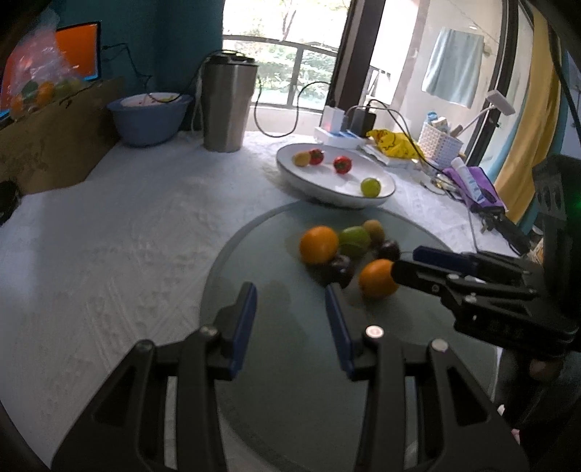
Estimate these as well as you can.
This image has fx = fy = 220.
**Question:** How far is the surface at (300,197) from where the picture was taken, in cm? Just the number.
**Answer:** 28.0

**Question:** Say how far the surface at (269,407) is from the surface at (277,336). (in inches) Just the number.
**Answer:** 2.0

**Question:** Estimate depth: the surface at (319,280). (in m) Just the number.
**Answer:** 0.185

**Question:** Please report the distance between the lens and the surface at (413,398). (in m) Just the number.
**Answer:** 0.112

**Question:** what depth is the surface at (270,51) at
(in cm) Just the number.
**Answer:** 140.0

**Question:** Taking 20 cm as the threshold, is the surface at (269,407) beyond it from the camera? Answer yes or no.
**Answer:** no

